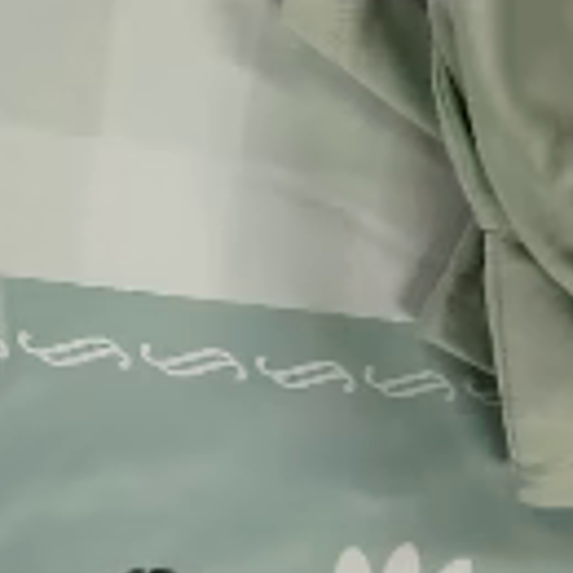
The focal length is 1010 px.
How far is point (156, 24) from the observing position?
0.911 ft

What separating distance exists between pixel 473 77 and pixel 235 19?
0.213 ft

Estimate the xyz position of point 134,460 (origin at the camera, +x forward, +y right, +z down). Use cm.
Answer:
(30.3, -4.6, 5.3)

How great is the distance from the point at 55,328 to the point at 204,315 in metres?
0.04

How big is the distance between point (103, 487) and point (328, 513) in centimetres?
7.7

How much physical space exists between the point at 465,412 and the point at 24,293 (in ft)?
0.49

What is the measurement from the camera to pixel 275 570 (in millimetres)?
328

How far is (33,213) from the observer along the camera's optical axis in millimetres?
275

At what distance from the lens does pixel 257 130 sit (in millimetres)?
295

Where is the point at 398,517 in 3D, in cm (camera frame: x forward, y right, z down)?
(34.1, 3.8, 7.7)

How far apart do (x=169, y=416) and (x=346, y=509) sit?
0.07 m

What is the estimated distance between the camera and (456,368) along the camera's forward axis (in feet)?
1.10

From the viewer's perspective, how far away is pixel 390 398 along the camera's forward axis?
1.082 feet

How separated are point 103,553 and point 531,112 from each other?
0.17 meters

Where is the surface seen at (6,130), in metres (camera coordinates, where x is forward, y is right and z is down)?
(0.268, -0.074, -0.042)

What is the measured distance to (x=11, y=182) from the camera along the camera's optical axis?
27.1cm

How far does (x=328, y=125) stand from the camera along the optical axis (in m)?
0.30

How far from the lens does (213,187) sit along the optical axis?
29.3 centimetres
